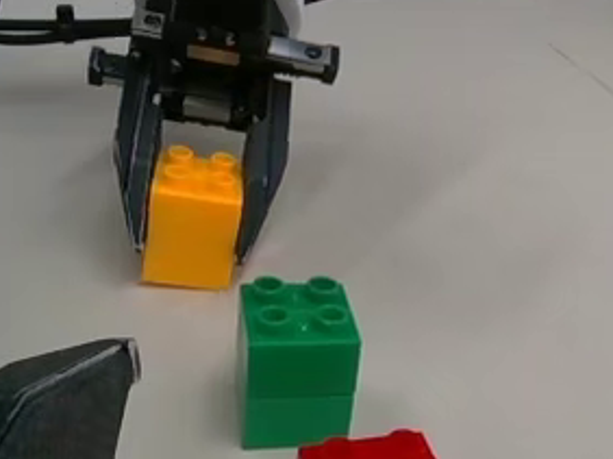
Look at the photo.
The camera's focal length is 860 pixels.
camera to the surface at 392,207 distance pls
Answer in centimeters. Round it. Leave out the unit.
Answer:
36
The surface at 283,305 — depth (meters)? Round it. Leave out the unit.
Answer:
0.23
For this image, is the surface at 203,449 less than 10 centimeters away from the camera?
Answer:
no
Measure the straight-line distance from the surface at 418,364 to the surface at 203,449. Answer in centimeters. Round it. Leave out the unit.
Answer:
8
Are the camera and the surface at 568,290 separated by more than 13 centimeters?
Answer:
yes
